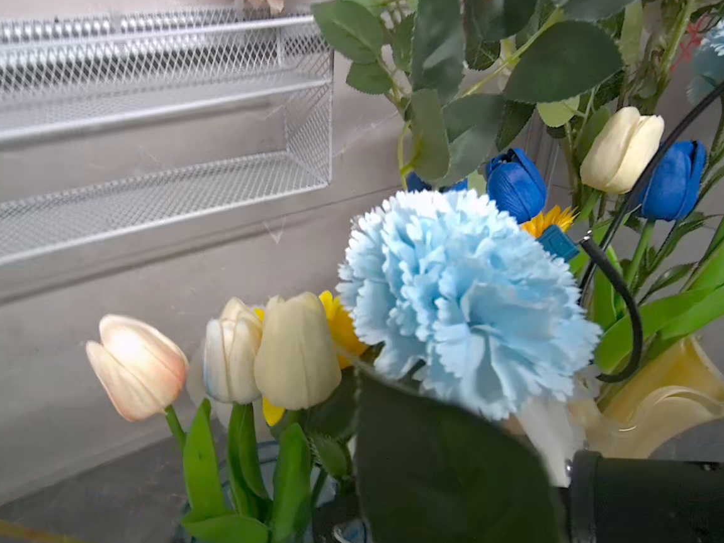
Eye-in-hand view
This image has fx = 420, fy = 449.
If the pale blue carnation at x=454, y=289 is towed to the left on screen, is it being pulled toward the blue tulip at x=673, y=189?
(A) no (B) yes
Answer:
(A) no
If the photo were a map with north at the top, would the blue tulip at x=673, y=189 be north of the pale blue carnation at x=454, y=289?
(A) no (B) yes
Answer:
(B) yes
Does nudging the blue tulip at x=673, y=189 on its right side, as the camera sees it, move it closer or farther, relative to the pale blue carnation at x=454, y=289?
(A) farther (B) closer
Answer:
(B) closer
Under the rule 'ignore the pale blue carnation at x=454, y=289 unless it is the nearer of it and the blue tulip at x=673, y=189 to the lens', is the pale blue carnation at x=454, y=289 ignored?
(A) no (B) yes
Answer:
(A) no
